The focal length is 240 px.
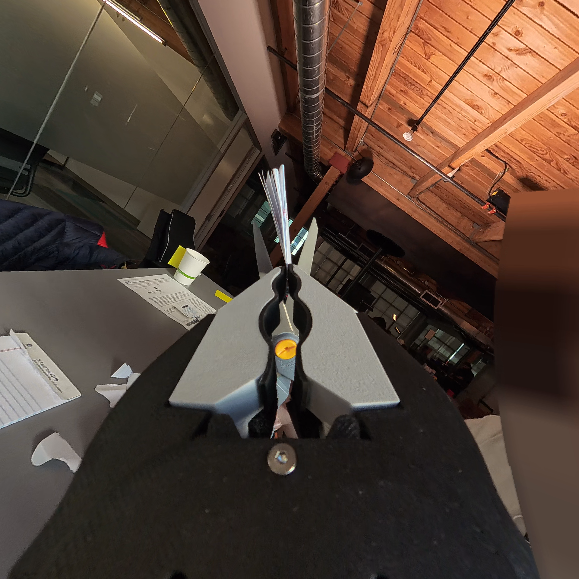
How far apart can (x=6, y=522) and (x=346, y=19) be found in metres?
3.680

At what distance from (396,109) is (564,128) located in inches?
64.13

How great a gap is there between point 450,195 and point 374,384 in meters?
4.722

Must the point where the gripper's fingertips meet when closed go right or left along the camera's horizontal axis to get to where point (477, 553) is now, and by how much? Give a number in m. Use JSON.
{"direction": "right", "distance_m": 0.031}

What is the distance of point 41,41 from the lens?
52.70 inches

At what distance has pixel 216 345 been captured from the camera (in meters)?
0.082

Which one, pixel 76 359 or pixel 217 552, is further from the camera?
pixel 76 359

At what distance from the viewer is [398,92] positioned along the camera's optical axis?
2742mm

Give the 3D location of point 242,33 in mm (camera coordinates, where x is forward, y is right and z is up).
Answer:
(2360, -458, 2485)

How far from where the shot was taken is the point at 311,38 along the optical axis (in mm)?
1725

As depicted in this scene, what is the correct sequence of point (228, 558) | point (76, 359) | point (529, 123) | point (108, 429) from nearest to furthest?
point (228, 558) < point (108, 429) < point (76, 359) < point (529, 123)

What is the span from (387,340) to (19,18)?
7.490 feet

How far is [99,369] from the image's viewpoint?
0.372 meters

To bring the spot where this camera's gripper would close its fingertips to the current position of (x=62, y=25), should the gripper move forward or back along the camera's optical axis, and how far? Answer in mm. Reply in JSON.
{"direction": "forward", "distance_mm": 1216}

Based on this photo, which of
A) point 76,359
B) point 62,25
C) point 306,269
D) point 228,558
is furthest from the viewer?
point 62,25

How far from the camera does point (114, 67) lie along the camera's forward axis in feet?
5.577

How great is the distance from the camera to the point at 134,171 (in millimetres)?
2355

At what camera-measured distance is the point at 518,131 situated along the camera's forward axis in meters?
2.263

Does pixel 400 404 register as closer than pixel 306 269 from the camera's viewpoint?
Yes

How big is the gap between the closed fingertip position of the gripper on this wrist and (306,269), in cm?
3.8

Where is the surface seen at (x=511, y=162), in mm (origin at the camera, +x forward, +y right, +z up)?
(2581, 2363, 1354)

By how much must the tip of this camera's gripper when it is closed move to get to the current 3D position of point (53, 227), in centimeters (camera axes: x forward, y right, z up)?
(60.6, -73.6, 17.8)

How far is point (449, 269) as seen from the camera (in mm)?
4151

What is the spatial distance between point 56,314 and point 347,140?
4.656m

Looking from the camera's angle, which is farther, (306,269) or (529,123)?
(529,123)

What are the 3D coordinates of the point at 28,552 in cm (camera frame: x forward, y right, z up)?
(4.3, -4.6, -4.6)

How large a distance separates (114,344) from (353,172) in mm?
4204
